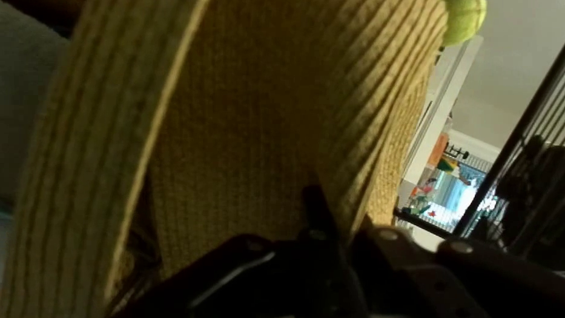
3D distance between the surface at (225, 206) and the tennis ball @ (462, 9)	36.7 centimeters
direct distance the surface at (534, 274)–the surface at (444, 119)	231.5 centimeters
depth of the tennis ball @ (462, 9)	43.8 centimeters
the surface at (444, 119) camera depth	229.5 centimeters
the surface at (510, 25) / the surface at (438, 192) distance	93.6 centimeters
